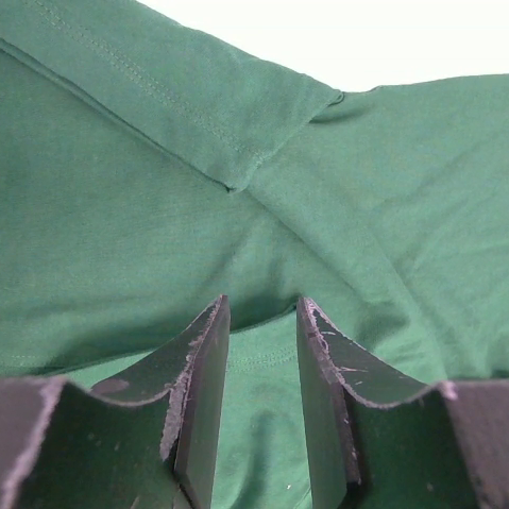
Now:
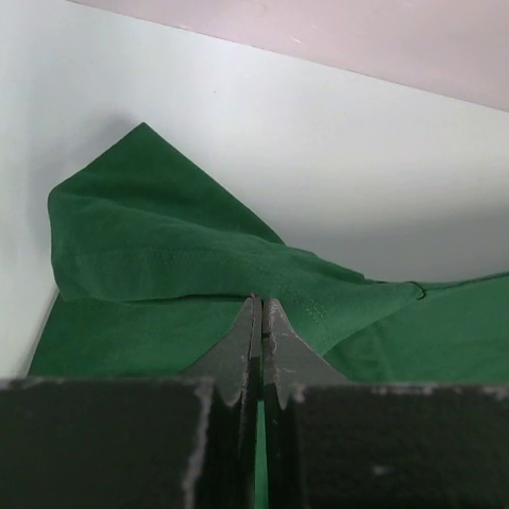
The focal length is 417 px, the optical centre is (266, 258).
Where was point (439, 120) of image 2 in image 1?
out of view
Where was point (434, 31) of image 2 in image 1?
out of view
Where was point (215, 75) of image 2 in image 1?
out of view
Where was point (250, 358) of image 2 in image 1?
on the gripper
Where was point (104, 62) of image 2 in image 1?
out of view
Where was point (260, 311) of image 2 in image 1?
on the gripper
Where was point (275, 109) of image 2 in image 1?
out of view
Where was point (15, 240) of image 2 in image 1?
out of view
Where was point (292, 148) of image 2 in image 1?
out of view
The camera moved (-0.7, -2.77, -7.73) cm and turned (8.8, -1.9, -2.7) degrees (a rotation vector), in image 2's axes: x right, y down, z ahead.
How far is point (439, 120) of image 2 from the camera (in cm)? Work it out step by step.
In image 1: out of view, so can't triangulate
Depth by eye ≈ 35.6 cm
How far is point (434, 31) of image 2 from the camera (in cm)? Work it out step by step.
In image 1: out of view, so can't triangulate
Depth by eye ≈ 26.1 cm
